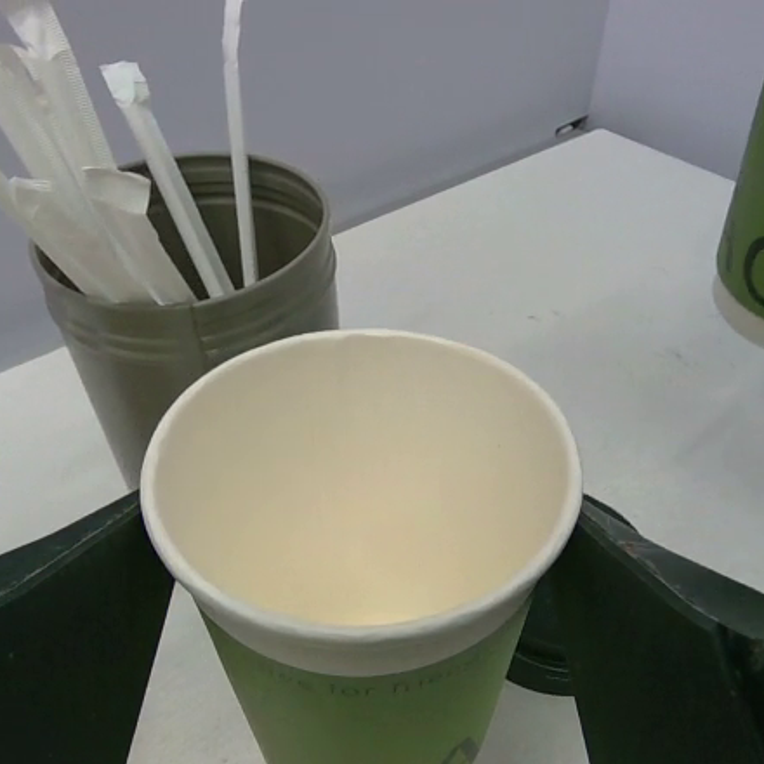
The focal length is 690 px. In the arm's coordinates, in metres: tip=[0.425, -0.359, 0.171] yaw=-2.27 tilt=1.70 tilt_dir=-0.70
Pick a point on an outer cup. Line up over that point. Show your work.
Outer cup: pixel (362, 493)
Going straight down, the gripper lands at: (366, 619)
Error right in the picture ~ -0.001 m
Error up in the picture ~ 0.020 m
Picture right, in the arm's axes = (cos(yaw), sin(yaw)) = (cos(-2.27), sin(-2.27)) = (-0.644, -0.765)
Picture up, in the arm's axes = (-sin(yaw), cos(yaw)) = (0.765, -0.644)
Move = error right * picture right + error up * picture up = -0.001 * (-0.644, -0.765) + 0.020 * (0.765, -0.644) = (0.016, -0.012) m
Goal = tip + move = (0.425, -0.359) + (0.016, -0.012) = (0.441, -0.371) m
Length of the move = sqrt(0.016**2 + (-0.012)**2) = 0.02000 m
Lined up before moving (within 0.02 m)? 0.02000 >= 0.02, so no
